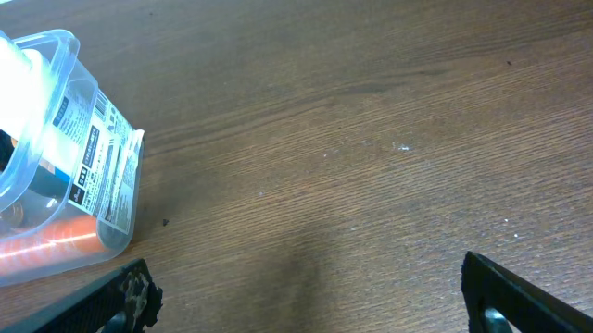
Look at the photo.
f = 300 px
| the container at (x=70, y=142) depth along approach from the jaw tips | 9.1 centimeters |
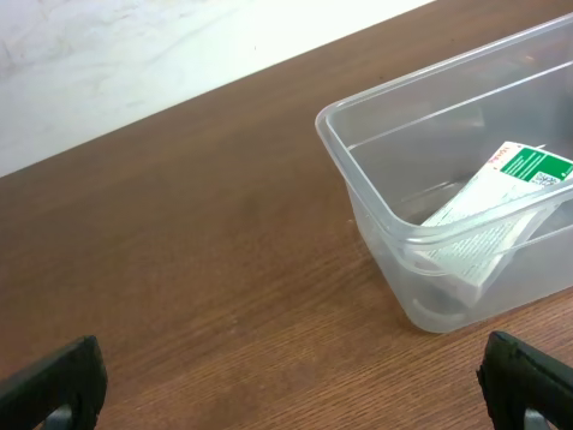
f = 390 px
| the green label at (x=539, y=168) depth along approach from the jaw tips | 17.4 centimeters |
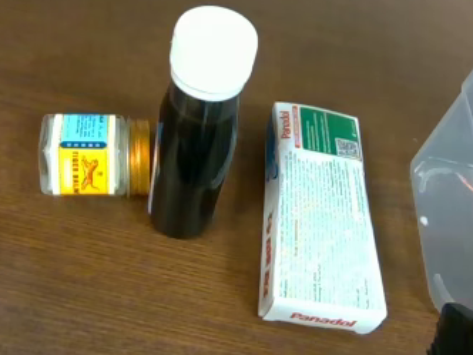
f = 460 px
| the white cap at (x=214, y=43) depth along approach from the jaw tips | 9.2 centimeters |
